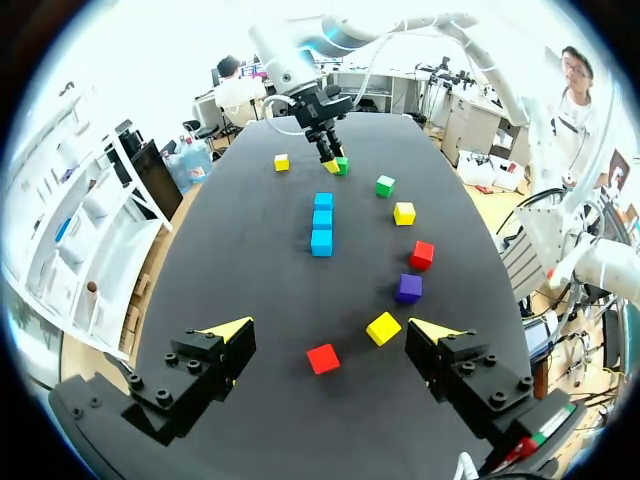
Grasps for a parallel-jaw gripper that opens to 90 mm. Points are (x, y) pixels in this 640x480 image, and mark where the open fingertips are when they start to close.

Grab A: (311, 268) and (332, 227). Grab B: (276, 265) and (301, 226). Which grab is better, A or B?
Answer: A

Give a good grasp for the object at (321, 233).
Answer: [[306, 247], [339, 246]]

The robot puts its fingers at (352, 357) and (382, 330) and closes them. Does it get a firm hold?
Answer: No

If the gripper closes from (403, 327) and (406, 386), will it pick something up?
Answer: No

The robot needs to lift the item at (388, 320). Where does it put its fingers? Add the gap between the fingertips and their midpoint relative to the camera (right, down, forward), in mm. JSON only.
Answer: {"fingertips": [[376, 303], [381, 362]], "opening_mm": 82, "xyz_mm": [64, 114, 253]}

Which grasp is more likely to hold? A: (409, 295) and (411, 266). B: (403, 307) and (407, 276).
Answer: B

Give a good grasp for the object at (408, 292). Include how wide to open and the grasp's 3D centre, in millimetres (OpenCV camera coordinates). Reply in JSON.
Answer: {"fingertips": [[388, 288], [423, 294]], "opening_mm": 54, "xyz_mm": [111, 68, 285]}

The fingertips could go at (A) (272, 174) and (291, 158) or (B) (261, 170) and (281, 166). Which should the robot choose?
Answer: A

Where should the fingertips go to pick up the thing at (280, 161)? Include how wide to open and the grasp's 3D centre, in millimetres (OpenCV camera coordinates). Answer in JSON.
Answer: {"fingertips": [[272, 167], [293, 164]], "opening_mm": 52, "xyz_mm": [-117, -197, 490]}

